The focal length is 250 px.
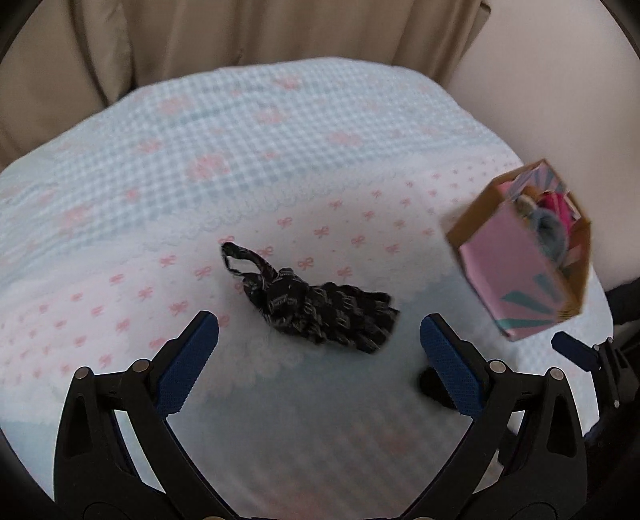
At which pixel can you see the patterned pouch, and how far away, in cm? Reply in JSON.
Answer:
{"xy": [320, 316], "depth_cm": 16.8}

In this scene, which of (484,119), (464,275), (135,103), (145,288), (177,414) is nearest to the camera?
(177,414)

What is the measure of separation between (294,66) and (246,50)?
9.73 inches

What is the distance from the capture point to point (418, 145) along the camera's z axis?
0.376m

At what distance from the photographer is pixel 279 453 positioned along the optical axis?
0.133m

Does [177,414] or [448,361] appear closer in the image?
[448,361]

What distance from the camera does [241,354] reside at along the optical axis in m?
0.172

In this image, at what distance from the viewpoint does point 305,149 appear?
1.024 ft

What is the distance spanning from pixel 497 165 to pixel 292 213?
1.562 ft

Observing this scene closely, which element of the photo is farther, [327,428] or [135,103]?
[135,103]

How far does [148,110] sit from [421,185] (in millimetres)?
435

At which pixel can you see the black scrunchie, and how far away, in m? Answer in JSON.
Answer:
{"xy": [430, 384], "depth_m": 0.176}

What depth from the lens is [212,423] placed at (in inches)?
5.36

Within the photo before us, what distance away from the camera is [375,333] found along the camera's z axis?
17.9 centimetres

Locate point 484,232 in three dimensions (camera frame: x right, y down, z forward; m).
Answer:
(0.173, -0.014, 0.220)

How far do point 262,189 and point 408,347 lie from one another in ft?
0.718

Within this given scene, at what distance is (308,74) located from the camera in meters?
0.386

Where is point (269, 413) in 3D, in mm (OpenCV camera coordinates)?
(-38, 125, 151)

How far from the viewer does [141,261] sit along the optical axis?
191mm

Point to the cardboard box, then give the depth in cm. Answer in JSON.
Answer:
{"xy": [516, 276], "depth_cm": 19.4}
